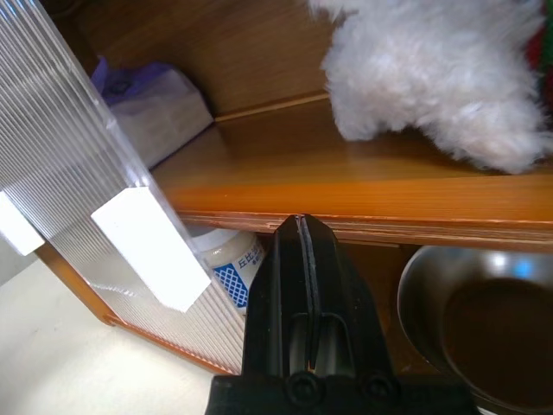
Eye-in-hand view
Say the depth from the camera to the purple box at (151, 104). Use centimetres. I'd say 30.6 cm.
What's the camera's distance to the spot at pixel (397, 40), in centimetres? Its depth is about 13.6 cm.
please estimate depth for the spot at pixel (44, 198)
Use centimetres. 24.1 cm from the camera.
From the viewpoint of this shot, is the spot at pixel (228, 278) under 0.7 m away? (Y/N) Y
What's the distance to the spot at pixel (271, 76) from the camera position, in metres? Estimated at 0.312 m.
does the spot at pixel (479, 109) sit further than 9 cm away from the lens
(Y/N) Y
